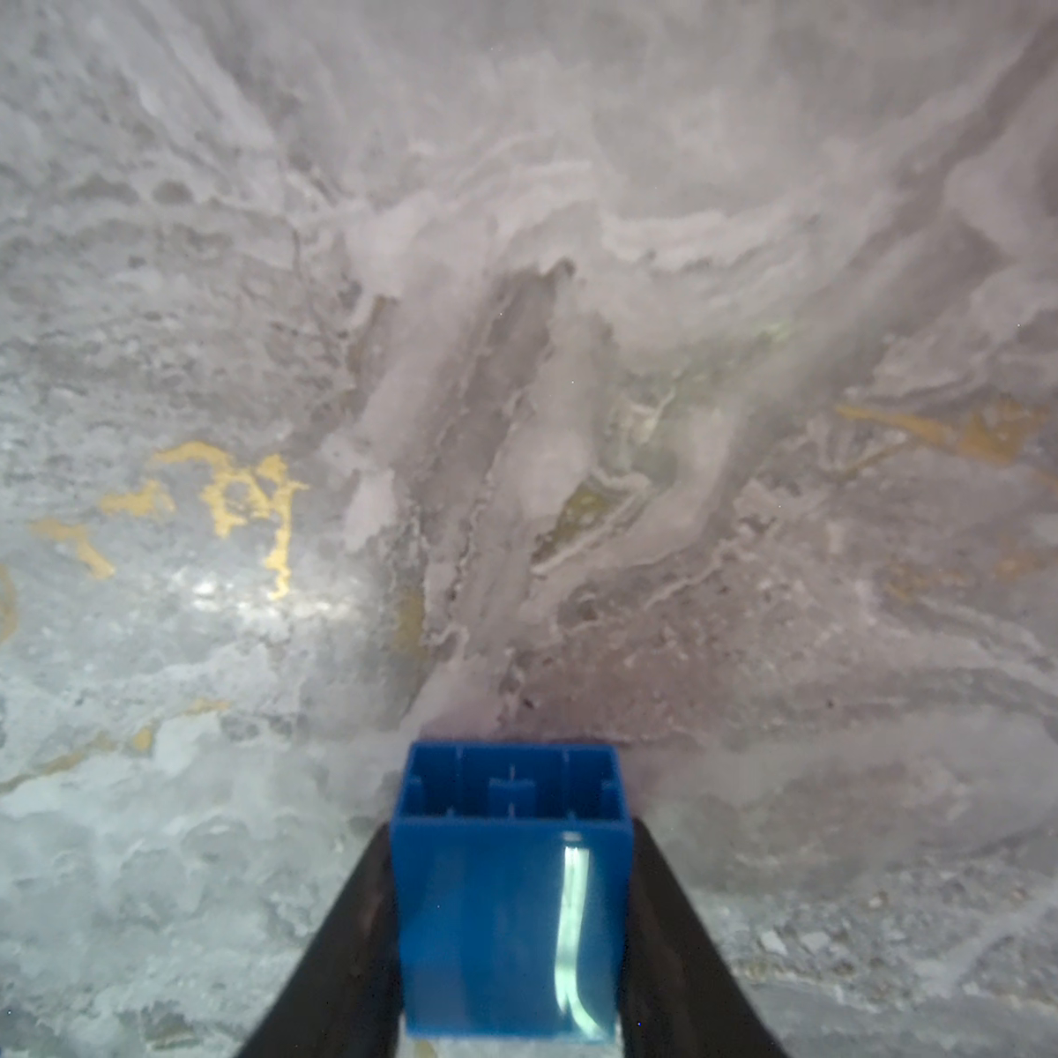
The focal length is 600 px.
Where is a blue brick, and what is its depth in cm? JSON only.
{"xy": [508, 831], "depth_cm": 7.7}
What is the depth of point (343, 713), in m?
0.092
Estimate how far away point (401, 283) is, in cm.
7.3
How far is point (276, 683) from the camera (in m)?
0.091
